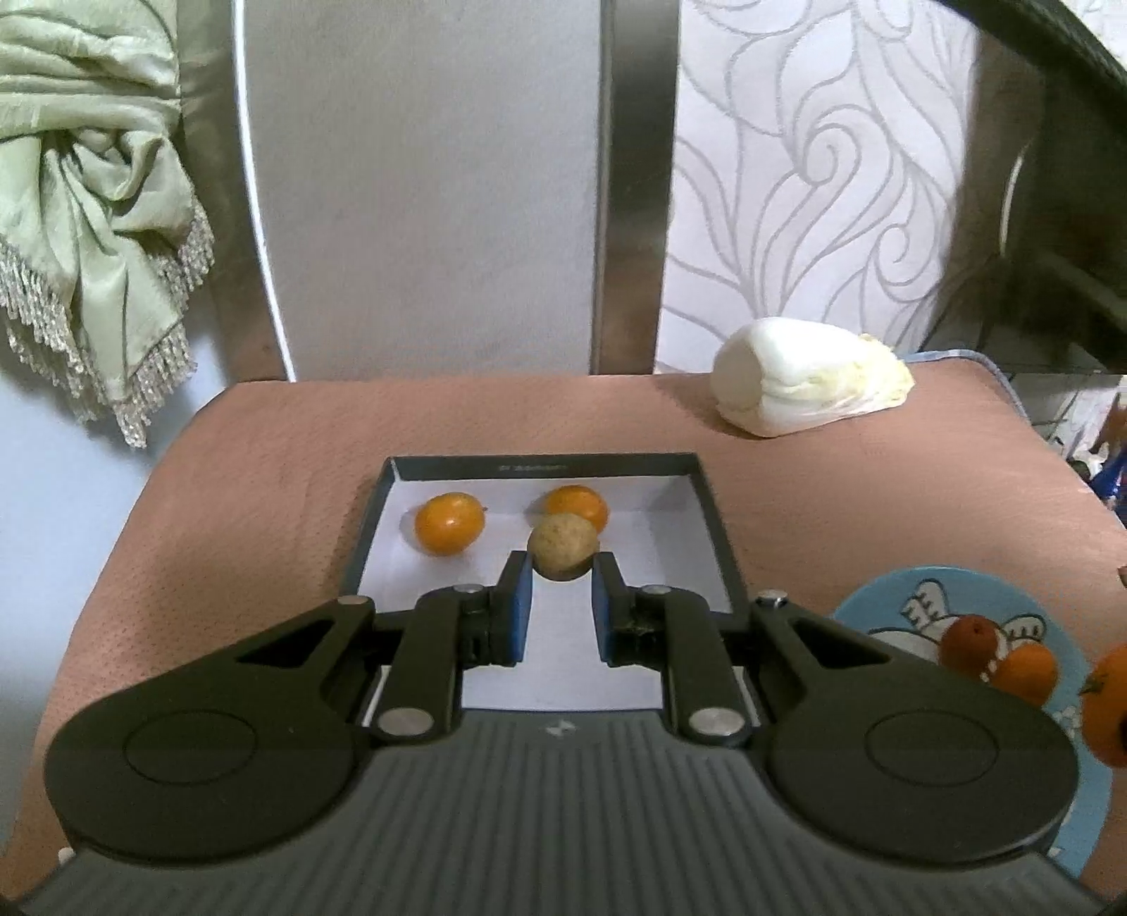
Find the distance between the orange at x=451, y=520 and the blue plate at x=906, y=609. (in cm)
about 24.2 centimeters

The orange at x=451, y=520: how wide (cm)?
about 3.7 centimeters

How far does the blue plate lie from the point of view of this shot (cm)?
about 22.1 centimeters

